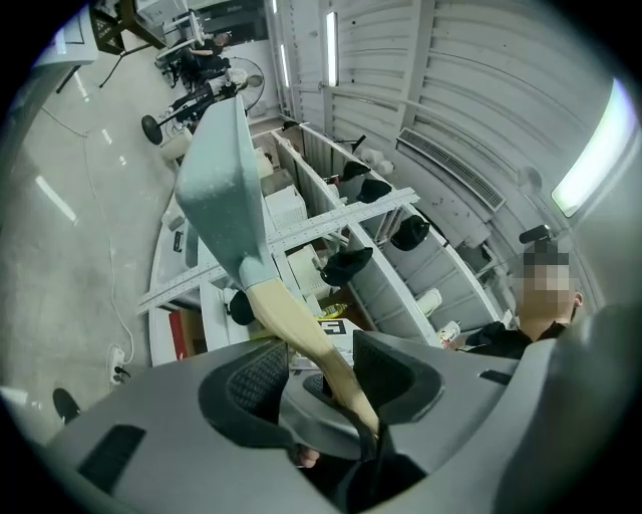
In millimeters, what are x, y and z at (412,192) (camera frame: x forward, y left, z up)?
(938, -642, 475)

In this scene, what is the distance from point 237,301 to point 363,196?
0.877 m

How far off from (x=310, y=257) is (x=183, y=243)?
2.599 ft

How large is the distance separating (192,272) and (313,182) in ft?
3.138

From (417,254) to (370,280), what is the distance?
427 mm

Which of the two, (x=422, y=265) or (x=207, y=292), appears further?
(x=422, y=265)

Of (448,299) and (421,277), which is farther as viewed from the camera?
(421,277)

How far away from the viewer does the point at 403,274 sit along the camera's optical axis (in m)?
1.215

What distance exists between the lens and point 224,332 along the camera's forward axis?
583mm

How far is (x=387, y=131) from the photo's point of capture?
5.698 feet

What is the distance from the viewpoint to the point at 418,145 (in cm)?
122.1

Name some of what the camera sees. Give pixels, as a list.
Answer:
- handle (300, 337)
- pan (221, 170)

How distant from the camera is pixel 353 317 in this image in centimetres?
117.5

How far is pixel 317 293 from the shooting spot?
2.351 ft

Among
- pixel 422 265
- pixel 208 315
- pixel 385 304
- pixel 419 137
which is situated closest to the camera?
pixel 208 315

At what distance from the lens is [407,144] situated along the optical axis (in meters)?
1.311

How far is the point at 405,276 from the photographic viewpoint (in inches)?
47.23

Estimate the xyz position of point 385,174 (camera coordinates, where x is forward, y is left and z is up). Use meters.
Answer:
(1.247, -0.586, 0.790)
